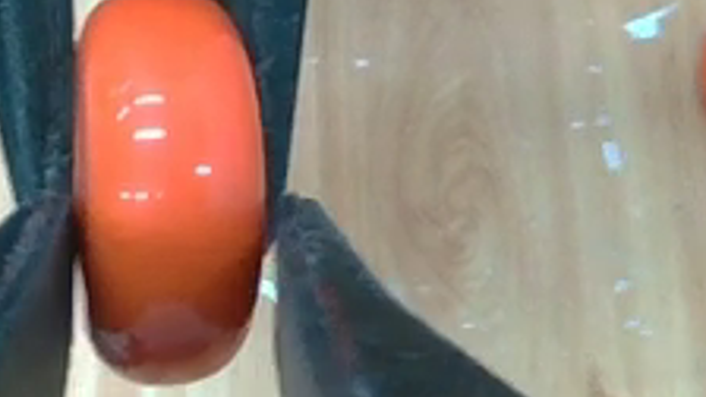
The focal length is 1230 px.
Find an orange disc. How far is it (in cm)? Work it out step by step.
Position in the image: (168, 124)
Edges: (77, 185), (263, 185)
Size in the image = 263 − 77 = 186 px
Physical size ≈ 2.1 cm
Depth = focal length × physical size / size in the image = 1230 × 2.1 / 186 = 13.9 cm
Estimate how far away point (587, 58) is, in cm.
37.1
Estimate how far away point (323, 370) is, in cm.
9.3
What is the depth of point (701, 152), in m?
0.36
